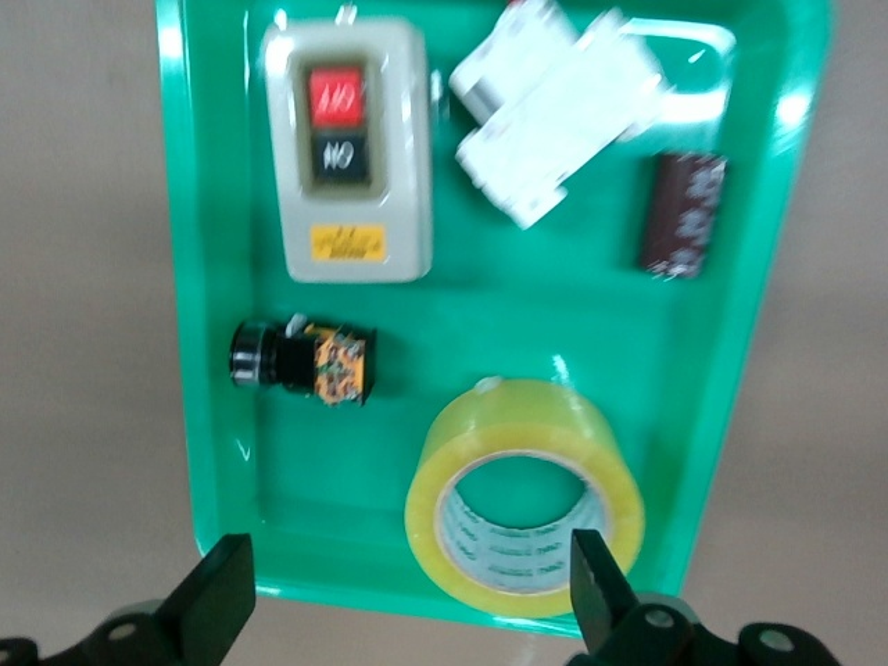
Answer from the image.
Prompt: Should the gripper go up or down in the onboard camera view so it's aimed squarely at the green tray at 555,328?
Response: Up

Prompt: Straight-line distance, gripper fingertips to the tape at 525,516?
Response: Approximately 16.1 centimeters

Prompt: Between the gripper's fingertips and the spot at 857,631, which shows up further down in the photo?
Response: The spot at 857,631

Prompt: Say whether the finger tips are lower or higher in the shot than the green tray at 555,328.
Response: Lower

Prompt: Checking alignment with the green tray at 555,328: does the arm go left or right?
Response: Right

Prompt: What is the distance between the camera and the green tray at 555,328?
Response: Approximately 27.2 centimeters

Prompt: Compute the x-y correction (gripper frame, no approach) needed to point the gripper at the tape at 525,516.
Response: Right 5.4 centimeters / down 5.3 centimeters

